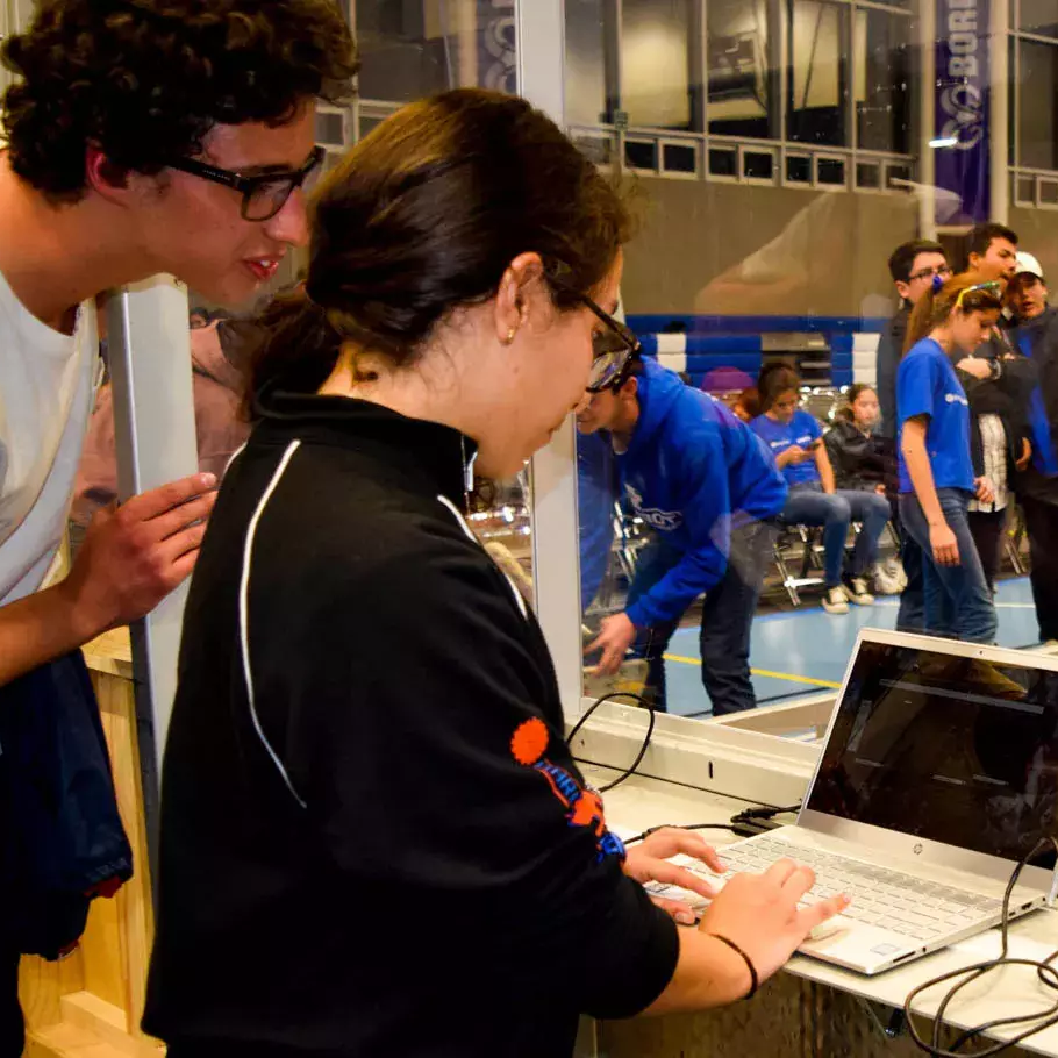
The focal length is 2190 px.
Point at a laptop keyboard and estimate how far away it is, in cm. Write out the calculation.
Pixel: (865, 887)
Opposite edges: (651, 887), (993, 917)
Size in pixels = √((993 - 651)² + (917 - 887)²) = 343 px
True size ≈ 32.2 cm
Depth = focal length × true size / size in pixels = 2190 × 32.2 / 343 = 205.6 cm
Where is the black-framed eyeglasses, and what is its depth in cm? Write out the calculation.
Pixel: (258, 185)
Opposite edges: (165, 164), (307, 185)
Size in pixels = √((307 - 165)² + (185 - 164)²) = 144 px
True size ≈ 12.1 cm
Depth = focal length × true size / size in pixels = 2190 × 12.1 / 144 = 184.0 cm
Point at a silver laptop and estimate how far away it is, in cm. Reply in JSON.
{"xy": [938, 791], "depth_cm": 216.3}
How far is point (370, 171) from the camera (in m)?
1.606
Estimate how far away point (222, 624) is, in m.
1.542
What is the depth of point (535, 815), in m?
1.545
